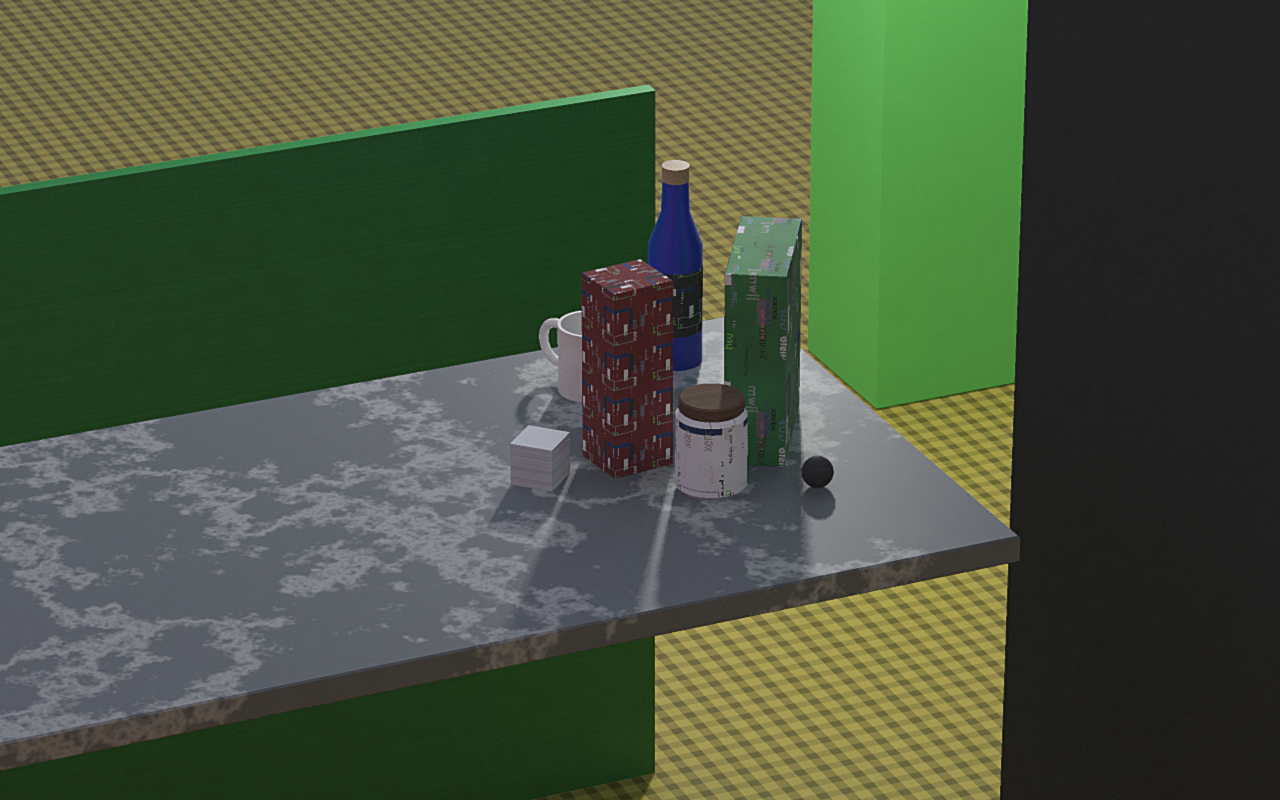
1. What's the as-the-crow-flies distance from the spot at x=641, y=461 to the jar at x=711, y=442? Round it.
0.1 m
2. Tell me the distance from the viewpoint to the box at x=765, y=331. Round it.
4.9 m
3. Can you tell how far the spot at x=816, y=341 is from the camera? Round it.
7.0 m
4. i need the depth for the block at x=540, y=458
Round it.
4.9 m
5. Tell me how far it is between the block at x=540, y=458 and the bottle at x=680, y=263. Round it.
0.3 m
